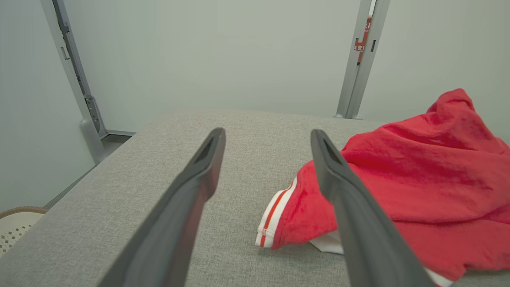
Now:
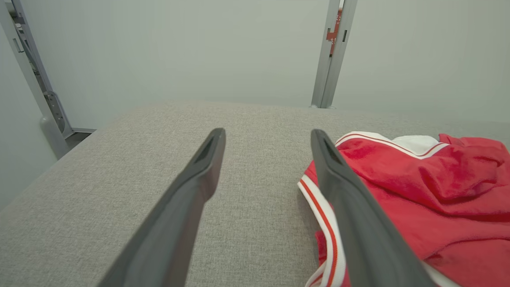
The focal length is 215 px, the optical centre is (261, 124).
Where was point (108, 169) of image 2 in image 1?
[149, 173]
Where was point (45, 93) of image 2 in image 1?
[84, 97]
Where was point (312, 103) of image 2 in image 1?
[337, 112]
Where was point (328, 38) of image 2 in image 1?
[356, 48]
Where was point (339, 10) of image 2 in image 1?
[369, 19]
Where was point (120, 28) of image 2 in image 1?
[155, 38]
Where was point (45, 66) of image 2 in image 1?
[85, 72]
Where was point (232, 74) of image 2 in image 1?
[258, 82]
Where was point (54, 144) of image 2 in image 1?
[91, 145]
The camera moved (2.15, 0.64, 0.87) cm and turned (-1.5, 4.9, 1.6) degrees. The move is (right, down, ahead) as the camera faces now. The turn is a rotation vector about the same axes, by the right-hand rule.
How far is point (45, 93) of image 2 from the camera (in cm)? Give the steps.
Match in image 1: (84, 97)
Lens distortion: too large to triangulate
Depth by eye ≈ 77.5 cm
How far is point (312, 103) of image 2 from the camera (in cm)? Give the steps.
Match in image 1: (337, 112)
Lens distortion: small
With the camera's turn undone = (337, 112) rotated by (1.5, -4.9, -1.6) degrees = (317, 105)
Parallax in x = 317 - 312 = 5 px, too small to triangulate
Depth by eye ≈ 79.0 cm
